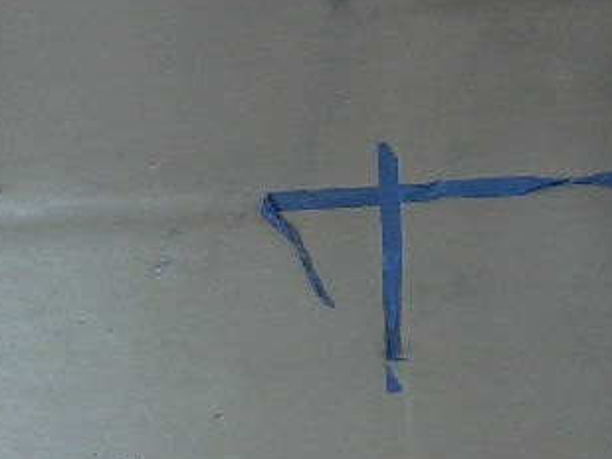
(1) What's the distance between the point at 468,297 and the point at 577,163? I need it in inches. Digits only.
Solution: 3.4
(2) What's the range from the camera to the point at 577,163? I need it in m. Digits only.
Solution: 0.471
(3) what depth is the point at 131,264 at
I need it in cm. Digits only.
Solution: 47.0
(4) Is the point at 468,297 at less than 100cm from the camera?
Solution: Yes.
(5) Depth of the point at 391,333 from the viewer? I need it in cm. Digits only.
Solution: 47.5
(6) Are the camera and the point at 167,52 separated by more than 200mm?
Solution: Yes.
